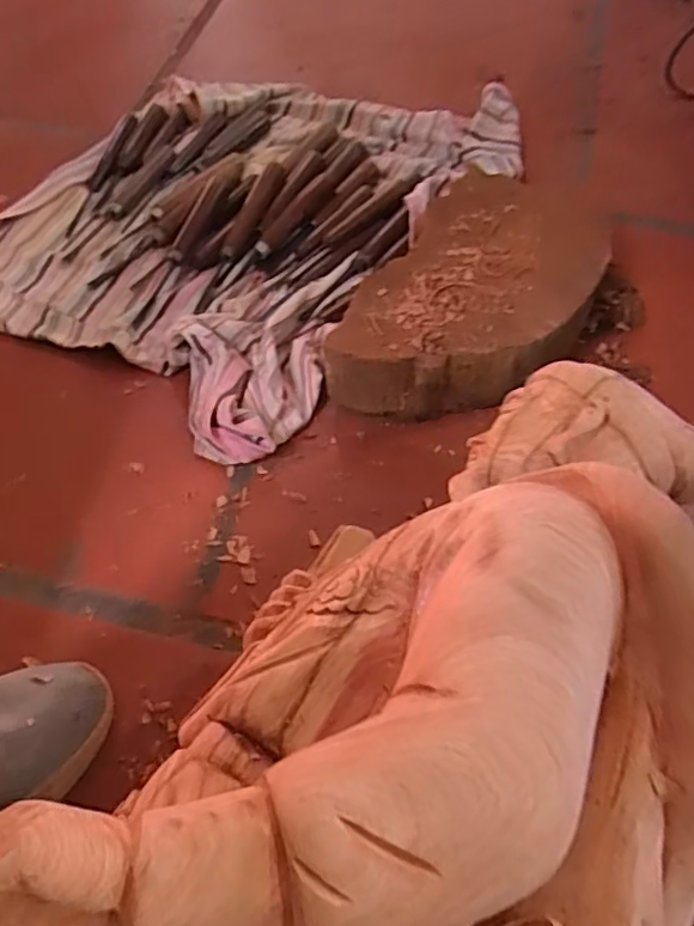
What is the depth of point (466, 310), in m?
0.57
